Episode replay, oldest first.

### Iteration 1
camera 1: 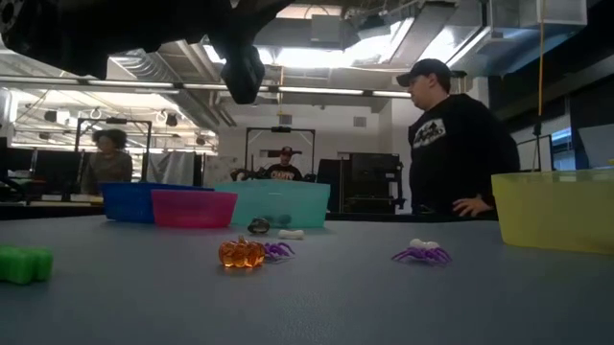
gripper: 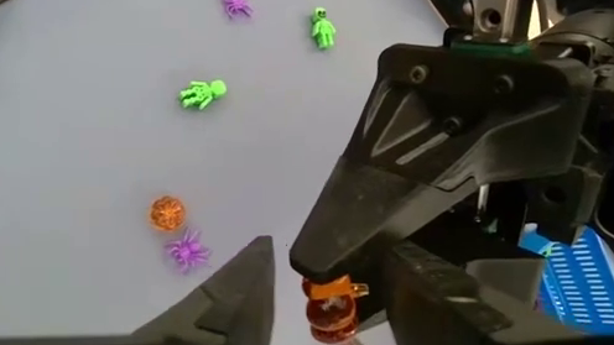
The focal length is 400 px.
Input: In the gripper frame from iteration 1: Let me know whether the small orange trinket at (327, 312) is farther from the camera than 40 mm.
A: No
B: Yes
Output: B
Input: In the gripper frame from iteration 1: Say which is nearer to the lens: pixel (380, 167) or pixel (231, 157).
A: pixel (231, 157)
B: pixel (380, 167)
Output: B

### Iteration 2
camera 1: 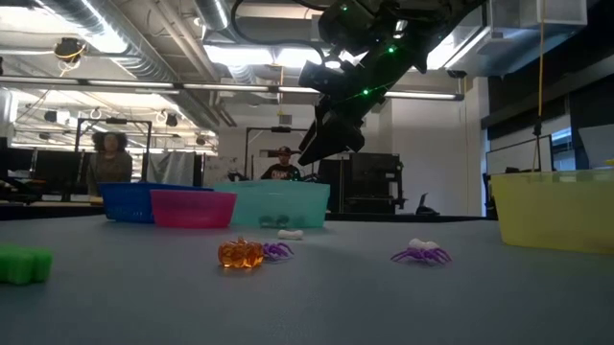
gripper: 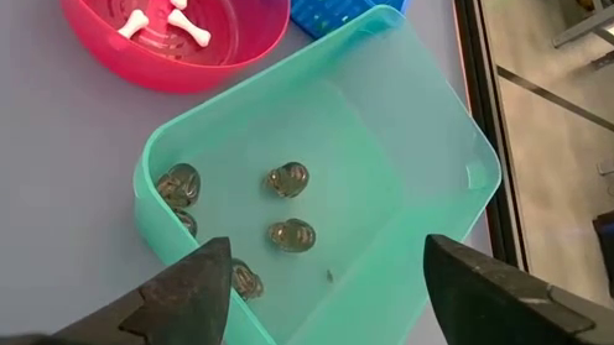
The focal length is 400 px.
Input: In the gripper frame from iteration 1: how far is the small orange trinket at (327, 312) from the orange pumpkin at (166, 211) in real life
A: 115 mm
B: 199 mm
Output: B

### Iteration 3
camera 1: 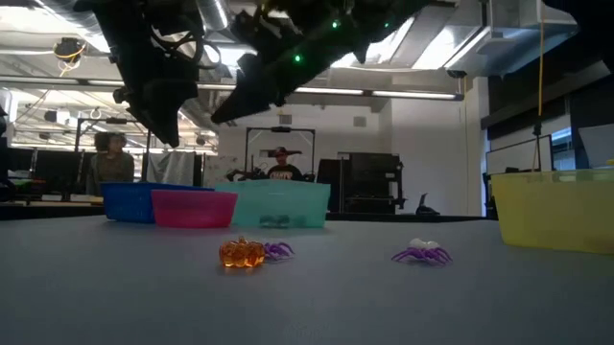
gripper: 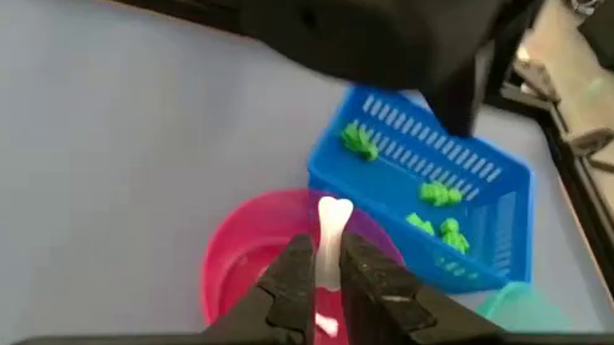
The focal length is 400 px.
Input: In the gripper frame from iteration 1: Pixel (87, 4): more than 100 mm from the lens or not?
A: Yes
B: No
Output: A
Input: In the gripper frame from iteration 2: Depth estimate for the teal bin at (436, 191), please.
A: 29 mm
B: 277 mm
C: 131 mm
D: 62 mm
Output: B
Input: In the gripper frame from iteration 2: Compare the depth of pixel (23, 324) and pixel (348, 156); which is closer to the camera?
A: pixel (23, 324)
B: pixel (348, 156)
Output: A
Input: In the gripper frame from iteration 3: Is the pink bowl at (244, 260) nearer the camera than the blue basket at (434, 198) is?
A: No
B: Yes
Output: B
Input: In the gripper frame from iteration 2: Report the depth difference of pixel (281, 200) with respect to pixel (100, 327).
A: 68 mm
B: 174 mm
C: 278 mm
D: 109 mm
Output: B
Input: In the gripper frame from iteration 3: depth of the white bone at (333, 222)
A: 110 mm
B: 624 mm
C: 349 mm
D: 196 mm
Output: A
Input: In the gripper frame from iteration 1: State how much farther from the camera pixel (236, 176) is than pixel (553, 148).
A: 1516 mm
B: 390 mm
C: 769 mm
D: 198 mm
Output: D
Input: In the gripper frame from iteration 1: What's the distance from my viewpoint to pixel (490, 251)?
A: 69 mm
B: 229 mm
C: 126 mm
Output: C
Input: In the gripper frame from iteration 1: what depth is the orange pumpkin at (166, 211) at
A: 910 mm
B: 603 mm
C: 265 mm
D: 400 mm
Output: C
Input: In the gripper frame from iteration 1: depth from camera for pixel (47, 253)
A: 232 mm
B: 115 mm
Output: A
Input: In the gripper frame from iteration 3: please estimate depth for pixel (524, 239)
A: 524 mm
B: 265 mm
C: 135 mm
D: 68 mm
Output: B
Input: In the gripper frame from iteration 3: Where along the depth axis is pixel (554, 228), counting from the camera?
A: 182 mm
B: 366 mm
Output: B
